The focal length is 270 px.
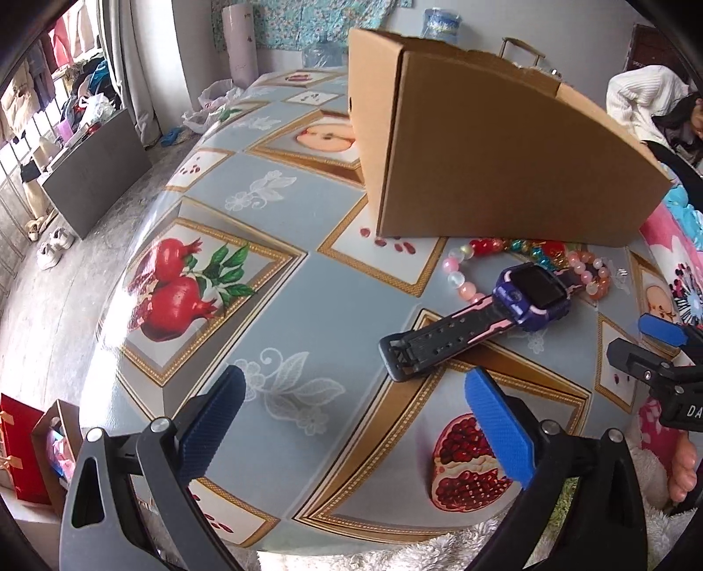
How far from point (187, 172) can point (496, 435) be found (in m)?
0.34

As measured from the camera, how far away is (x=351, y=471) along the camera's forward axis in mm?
119

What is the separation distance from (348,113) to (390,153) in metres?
0.25

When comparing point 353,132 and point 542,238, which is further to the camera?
point 353,132

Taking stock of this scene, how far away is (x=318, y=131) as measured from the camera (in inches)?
10.83

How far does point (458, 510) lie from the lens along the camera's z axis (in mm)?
109

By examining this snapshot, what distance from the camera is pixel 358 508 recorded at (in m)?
0.11

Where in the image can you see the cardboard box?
(497,163)

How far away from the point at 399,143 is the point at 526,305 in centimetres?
11.8

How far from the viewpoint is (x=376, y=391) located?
141 mm

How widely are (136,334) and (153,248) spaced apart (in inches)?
3.12

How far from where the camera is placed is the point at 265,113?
30.9 centimetres

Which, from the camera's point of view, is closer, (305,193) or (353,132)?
(305,193)

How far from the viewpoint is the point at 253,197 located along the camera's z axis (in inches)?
8.35

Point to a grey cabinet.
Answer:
[97,176]

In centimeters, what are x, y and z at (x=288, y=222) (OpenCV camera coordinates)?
(-4.9, -5.7, 19.9)

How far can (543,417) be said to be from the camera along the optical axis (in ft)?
0.43

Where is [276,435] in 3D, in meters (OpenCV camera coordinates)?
(-0.040, 0.074, 0.126)

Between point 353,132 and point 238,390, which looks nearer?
point 238,390
